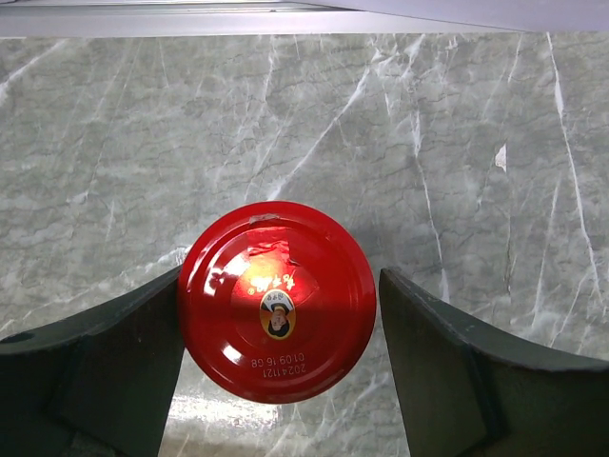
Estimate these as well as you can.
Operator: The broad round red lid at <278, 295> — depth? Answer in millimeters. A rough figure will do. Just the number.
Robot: 118
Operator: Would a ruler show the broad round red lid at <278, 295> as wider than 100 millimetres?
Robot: No
